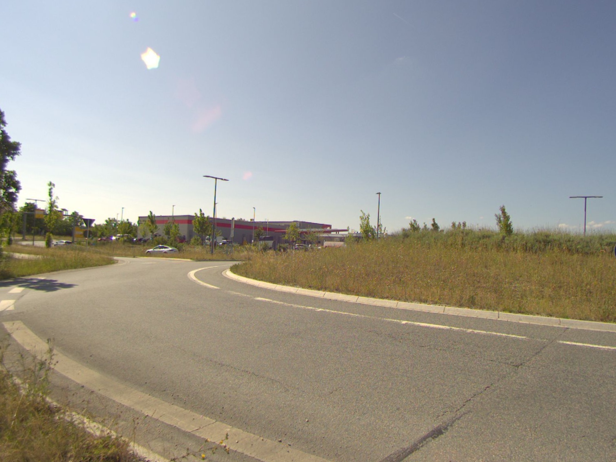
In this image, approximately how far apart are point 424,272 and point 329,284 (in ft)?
9.88

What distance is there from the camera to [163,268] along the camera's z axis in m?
17.2

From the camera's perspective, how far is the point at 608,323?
7314mm

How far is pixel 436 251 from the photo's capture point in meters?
14.7

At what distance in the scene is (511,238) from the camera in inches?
585

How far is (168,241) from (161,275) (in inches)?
1895

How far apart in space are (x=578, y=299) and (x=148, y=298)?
31.5 feet

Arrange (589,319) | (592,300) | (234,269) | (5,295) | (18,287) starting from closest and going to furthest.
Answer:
(589,319) < (592,300) < (5,295) < (18,287) < (234,269)

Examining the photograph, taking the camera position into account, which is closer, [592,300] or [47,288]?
[592,300]

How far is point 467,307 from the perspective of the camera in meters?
8.24

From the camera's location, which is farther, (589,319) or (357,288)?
(357,288)

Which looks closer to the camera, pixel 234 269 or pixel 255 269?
pixel 255 269

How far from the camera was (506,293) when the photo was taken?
32.9 ft

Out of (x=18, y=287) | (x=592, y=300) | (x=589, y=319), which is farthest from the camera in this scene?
(x=18, y=287)

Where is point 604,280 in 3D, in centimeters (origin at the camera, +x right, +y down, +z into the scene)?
(752, 121, 1054)

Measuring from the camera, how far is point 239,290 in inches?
409

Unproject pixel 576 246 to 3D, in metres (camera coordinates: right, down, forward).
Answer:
(9.11, 0.51, 14.07)

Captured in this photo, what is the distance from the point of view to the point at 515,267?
1185cm

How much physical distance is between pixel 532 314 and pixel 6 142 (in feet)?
53.5

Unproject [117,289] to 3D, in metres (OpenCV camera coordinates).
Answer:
(-4.84, 1.42, 9.94)

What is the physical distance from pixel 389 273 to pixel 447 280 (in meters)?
1.95

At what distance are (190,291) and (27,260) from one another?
1171 centimetres

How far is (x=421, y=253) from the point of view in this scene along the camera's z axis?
43.4 ft
